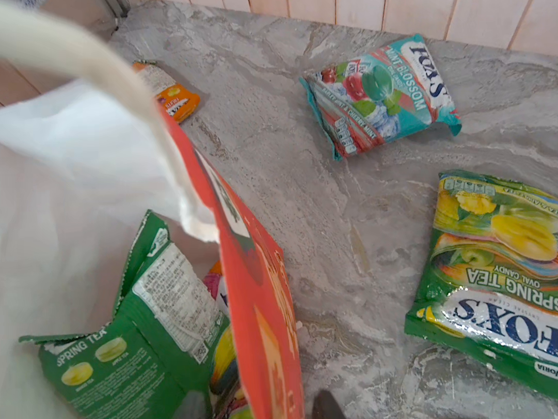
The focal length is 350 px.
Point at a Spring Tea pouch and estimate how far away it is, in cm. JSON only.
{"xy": [506, 289], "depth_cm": 27.4}
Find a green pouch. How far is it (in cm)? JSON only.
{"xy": [124, 372], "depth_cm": 21.5}
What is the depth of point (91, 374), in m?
0.209
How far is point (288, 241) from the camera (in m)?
0.374
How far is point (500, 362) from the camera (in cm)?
26.4
